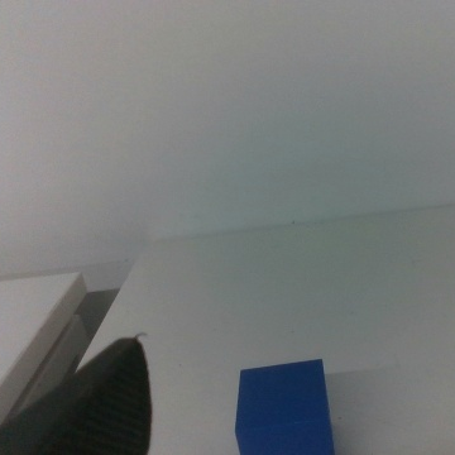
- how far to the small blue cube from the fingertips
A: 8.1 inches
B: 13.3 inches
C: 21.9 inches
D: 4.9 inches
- A
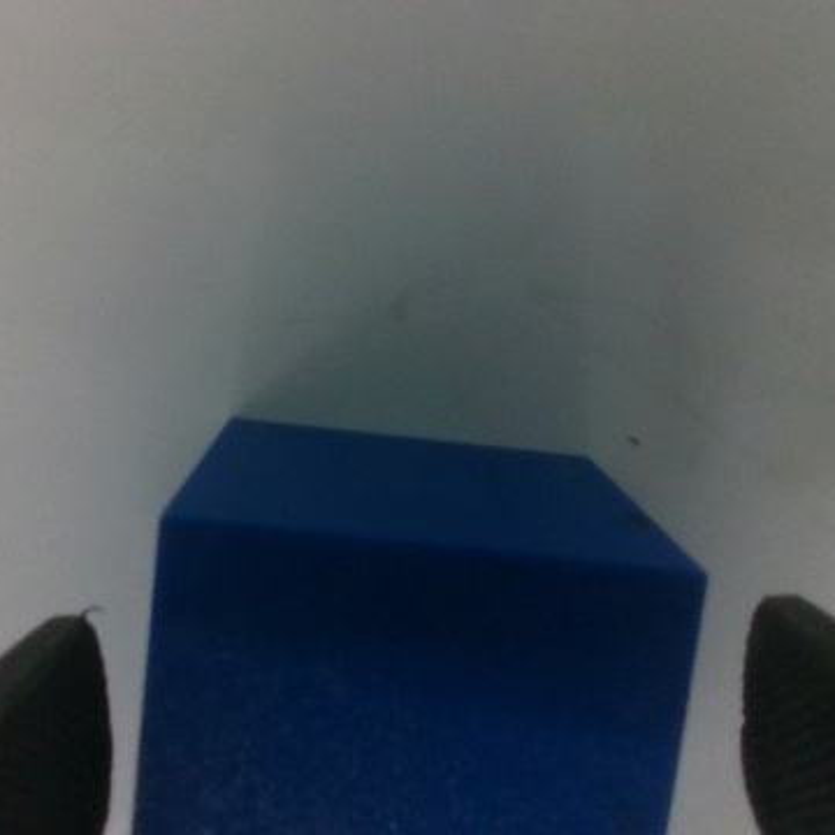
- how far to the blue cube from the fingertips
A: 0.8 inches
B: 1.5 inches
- A
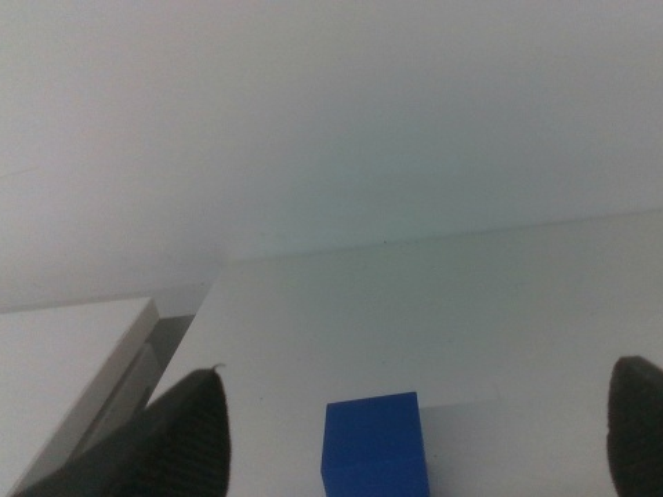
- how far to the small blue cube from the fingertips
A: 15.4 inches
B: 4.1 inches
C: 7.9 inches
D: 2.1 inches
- C
